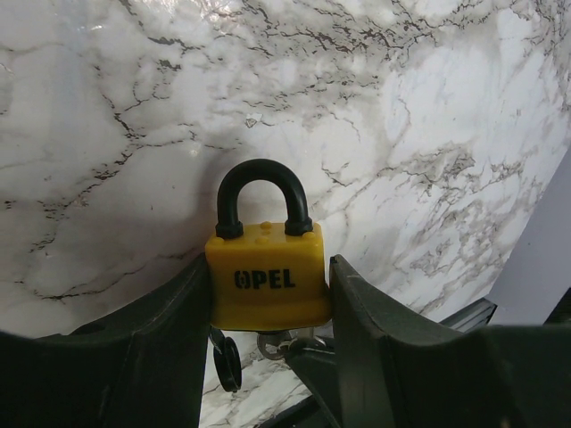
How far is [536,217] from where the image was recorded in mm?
535

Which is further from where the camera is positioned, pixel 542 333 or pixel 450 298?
pixel 450 298

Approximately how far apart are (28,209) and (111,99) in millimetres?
40

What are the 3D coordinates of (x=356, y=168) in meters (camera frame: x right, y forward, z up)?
(0.037, 0.191, 0.027)

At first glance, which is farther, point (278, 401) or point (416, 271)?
point (416, 271)

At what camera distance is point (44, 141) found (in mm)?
95

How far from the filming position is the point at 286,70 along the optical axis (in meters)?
0.135

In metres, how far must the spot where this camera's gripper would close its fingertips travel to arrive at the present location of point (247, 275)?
0.026

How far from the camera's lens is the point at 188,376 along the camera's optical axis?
3.78 inches

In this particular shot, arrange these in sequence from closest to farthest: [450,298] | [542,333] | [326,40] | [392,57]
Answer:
1. [542,333]
2. [326,40]
3. [392,57]
4. [450,298]

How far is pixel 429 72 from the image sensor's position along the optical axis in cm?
19.5

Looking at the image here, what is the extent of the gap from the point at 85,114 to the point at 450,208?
0.283 meters

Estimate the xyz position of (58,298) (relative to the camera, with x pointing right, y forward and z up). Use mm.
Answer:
(-78, 117, -27)

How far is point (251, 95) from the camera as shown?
5.12 inches

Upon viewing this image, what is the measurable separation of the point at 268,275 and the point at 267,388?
0.484 ft

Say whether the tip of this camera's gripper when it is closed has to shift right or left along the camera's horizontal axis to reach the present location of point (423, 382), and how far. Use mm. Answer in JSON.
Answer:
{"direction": "right", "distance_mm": 26}

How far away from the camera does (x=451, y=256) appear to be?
0.361 meters

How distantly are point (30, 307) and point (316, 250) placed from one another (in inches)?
3.80

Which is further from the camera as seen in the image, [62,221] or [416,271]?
[416,271]

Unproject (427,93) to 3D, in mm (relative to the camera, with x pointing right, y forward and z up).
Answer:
(82, 202, 73)

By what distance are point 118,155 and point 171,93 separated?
1.03 inches

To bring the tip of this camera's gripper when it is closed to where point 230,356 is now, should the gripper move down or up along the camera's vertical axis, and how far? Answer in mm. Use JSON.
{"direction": "down", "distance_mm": 41}

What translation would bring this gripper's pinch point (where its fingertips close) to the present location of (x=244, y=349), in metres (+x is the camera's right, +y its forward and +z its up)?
(-0.019, 0.051, -0.057)

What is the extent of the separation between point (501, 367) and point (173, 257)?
4.98 inches

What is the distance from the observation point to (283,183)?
0.124 meters

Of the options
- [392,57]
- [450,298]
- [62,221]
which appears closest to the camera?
[62,221]

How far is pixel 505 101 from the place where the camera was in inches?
10.89
